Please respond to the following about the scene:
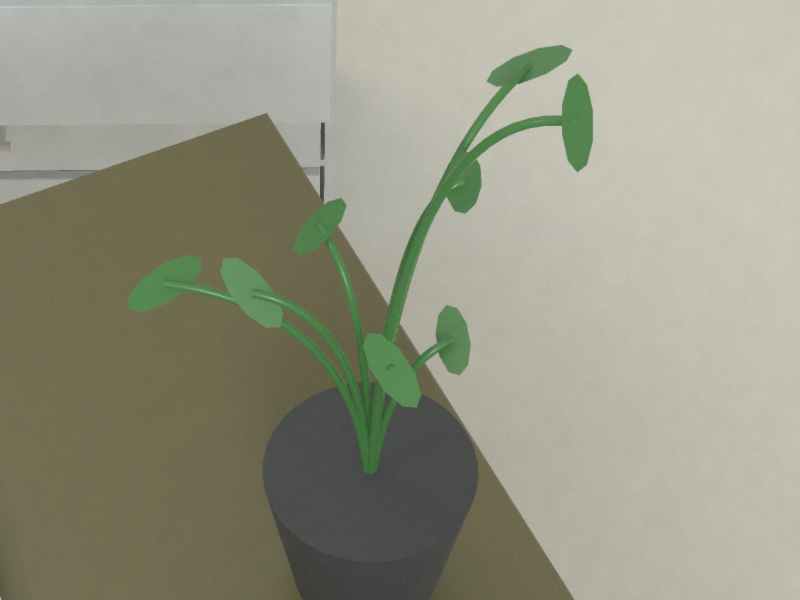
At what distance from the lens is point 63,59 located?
1897 millimetres

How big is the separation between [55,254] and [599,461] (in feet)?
3.746

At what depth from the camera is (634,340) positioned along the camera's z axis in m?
2.431

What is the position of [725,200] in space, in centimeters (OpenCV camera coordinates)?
(35.7, -10.9, 255.5)

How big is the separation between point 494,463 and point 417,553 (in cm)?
127.2

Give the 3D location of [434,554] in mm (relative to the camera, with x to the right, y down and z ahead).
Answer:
(16, 118, 1075)

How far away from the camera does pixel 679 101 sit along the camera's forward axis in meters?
2.645

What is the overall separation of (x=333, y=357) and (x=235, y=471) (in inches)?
3.50

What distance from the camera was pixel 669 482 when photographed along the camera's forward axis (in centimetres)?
232.2

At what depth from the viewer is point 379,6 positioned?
2722 mm

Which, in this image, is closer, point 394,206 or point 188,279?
point 188,279

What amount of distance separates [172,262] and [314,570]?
0.576 ft

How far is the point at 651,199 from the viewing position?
2.552m

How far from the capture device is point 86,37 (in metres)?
1.879

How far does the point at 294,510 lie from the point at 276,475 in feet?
0.069

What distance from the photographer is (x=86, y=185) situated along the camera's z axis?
4.294 ft

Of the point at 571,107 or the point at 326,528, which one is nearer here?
the point at 571,107

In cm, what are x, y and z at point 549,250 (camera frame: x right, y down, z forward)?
(16.1, -5.3, 250.2)

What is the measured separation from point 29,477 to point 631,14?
1664mm

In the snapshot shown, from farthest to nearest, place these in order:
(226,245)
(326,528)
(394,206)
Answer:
(394,206) → (226,245) → (326,528)

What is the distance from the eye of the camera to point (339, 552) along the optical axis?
41.68 inches

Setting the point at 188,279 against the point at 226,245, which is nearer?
the point at 188,279

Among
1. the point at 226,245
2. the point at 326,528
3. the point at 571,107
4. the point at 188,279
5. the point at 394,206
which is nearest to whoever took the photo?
the point at 571,107
